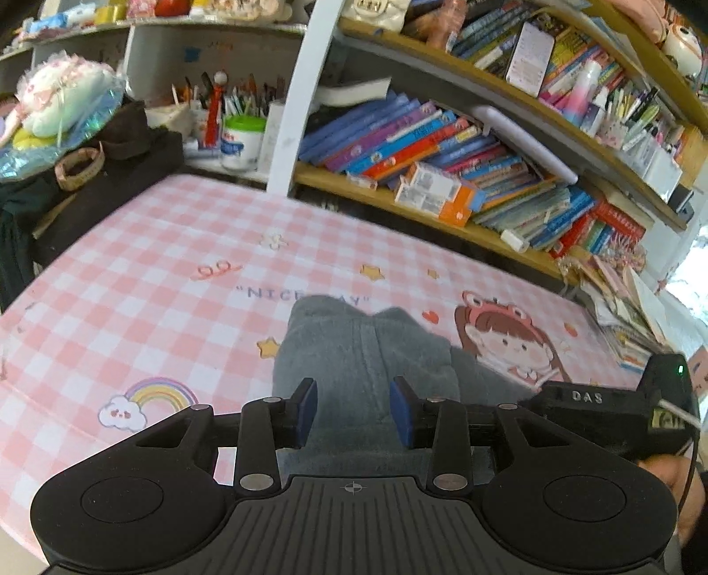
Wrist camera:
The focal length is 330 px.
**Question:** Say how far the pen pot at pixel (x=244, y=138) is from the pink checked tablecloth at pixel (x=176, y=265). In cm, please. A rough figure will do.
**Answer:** approx. 33 cm

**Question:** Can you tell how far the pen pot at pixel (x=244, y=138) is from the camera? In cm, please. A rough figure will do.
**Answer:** approx. 53 cm

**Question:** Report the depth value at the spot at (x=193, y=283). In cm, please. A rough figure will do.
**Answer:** approx. 32 cm

